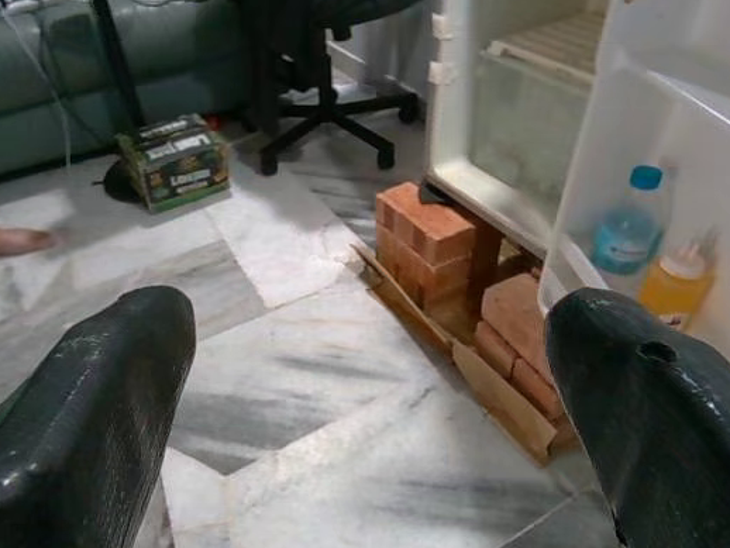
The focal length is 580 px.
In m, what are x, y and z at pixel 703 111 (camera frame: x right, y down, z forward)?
(0.277, -0.132, 0.484)

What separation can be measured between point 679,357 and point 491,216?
37.72 inches

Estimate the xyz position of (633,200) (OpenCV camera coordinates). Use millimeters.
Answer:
(288, -78, 630)

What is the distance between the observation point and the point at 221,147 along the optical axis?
4.750 feet

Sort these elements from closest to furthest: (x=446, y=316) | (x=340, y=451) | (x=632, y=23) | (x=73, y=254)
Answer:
(x=632, y=23)
(x=340, y=451)
(x=446, y=316)
(x=73, y=254)

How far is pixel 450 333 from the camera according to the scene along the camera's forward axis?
1.089 m

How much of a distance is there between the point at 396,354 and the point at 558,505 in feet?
1.212

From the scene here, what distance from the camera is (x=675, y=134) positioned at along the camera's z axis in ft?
1.943

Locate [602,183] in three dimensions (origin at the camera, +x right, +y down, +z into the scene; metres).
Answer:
(0.260, -0.099, 0.644)

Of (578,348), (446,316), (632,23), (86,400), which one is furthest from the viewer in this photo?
(446,316)

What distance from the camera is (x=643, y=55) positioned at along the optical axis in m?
0.556

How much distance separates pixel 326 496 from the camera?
860 millimetres

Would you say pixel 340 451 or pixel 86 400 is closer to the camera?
pixel 86 400

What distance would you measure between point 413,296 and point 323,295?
0.634 feet

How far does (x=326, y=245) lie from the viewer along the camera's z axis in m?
1.329

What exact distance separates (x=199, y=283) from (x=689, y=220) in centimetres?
94.5

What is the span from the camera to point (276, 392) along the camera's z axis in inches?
39.68

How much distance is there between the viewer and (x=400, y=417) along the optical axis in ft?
3.154

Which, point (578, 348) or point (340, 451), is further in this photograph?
point (340, 451)

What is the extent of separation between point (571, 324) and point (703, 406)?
0.031m

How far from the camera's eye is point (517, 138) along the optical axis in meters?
1.016

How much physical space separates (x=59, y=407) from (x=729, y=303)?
63.3 centimetres
